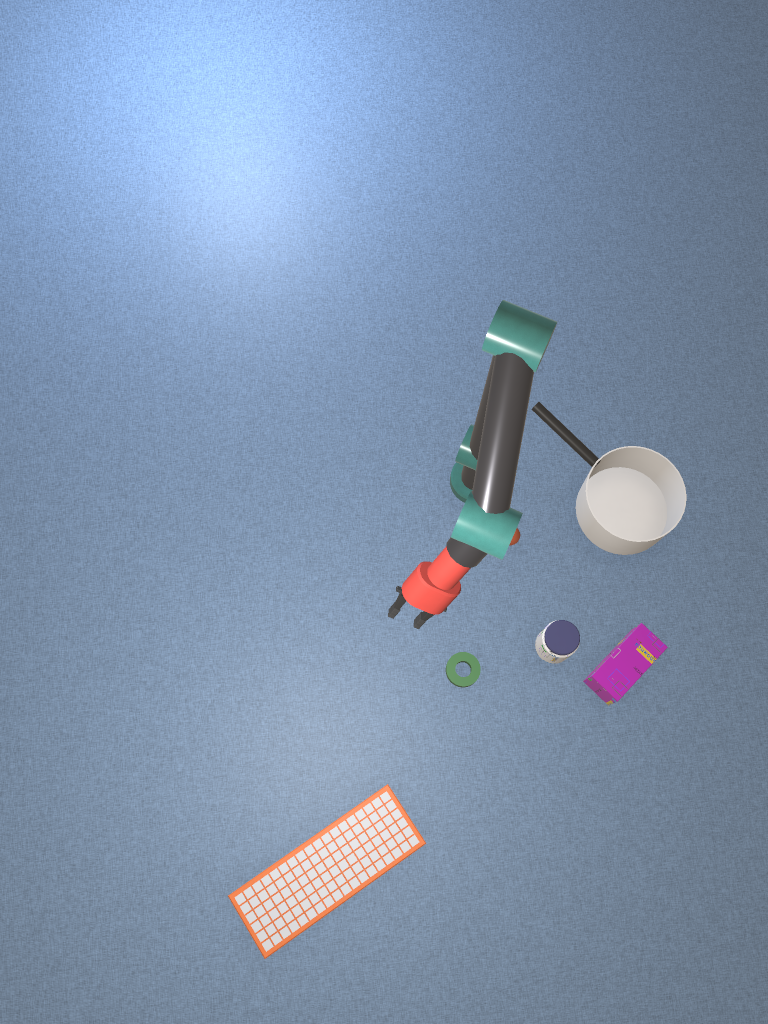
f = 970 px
The physical length of the keyboard comes to roughly 0.36 m.
Measured across, the keyboard comes to 0.13 m.
The span of the jar from edge to edge is 0.07 m.
The keyboard is at a depth of 1.81 m.
The real-world distance between the jar at (557, 641) and the box at (625, 664) is approximately 0.14 m.
From the keyboard at (326, 871) to the pot at (624, 494) it is 0.96 m.
